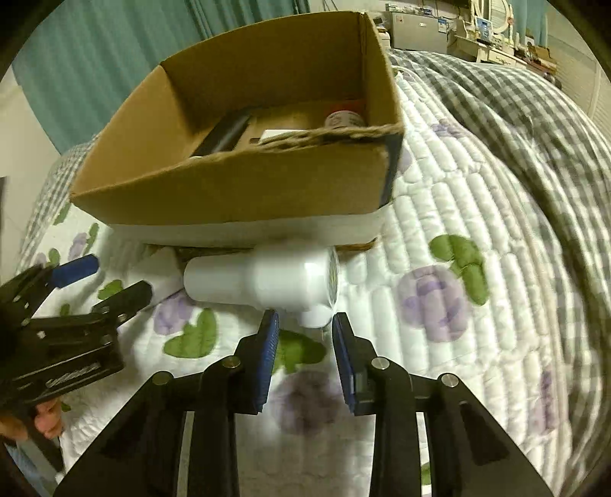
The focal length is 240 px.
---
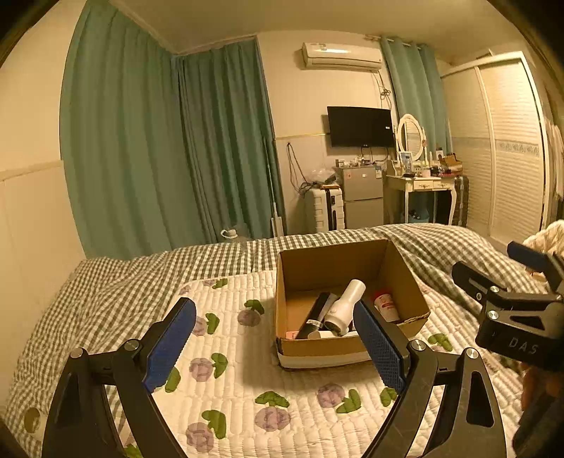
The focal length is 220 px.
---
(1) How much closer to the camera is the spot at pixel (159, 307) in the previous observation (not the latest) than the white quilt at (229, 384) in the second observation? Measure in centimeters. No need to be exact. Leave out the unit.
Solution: 10
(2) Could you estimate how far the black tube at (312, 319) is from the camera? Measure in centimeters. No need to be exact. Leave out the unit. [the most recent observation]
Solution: 35
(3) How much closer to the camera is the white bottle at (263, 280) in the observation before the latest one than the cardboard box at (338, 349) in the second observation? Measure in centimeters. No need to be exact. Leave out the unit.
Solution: 13
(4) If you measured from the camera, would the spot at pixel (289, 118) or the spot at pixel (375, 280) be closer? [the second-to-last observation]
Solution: spot at pixel (375, 280)
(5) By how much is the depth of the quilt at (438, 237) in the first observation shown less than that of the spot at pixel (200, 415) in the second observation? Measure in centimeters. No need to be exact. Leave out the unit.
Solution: 7
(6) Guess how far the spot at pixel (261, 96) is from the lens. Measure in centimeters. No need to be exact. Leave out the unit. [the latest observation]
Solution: 189
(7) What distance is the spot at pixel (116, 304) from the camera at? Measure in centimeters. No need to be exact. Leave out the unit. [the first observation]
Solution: 11
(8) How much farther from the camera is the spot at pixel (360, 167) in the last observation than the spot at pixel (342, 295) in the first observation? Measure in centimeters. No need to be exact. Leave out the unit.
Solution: 161
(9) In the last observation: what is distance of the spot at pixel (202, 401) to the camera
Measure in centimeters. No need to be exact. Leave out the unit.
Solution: 23
